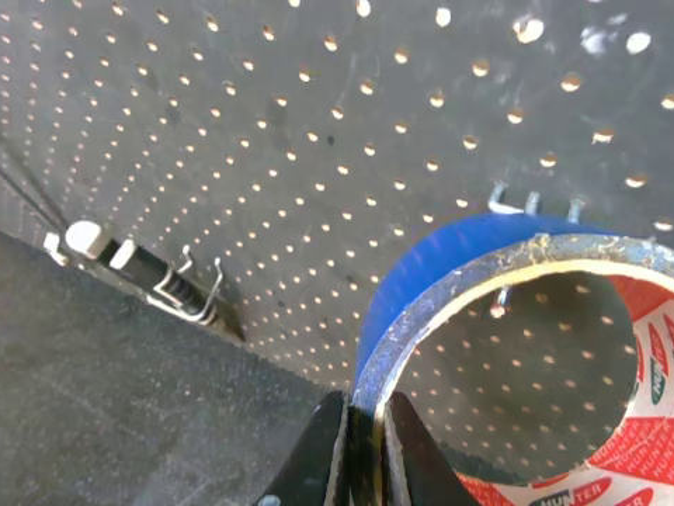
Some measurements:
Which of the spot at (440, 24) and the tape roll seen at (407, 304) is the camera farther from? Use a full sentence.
In this photo, of the spot at (440, 24) and the tape roll seen at (407, 304), the more distant one is the spot at (440, 24).

